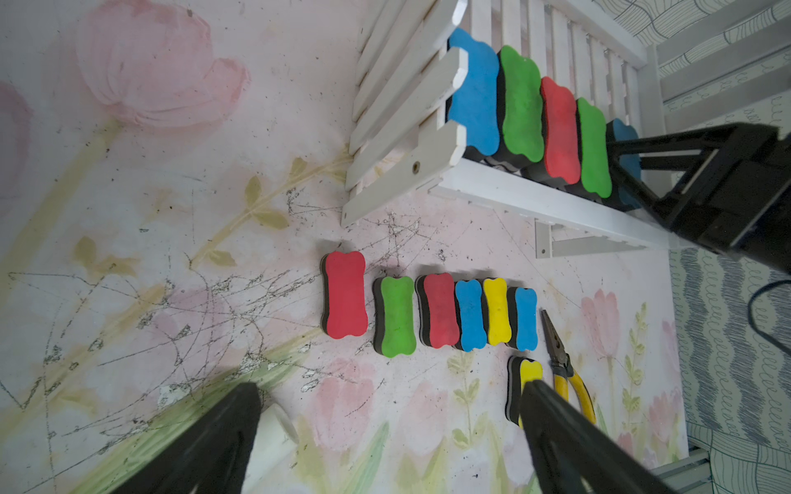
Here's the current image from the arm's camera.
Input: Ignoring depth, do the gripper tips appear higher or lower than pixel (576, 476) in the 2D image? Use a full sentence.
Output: The gripper tips are higher in the 2D image.
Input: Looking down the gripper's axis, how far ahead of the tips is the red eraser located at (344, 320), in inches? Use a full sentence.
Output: Along the gripper's pointing direction, the red eraser located at (344, 320) lies ahead of the fingertips by 4.9 inches.
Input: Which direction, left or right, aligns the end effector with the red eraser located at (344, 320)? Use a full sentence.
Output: The lateral correction needed for the red eraser located at (344, 320) is to the left.
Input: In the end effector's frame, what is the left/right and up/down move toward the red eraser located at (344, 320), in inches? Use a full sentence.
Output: It's 1.6 inches to the left and 3.1 inches down in the gripper's frame.
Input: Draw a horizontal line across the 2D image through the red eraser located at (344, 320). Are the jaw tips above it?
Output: No.
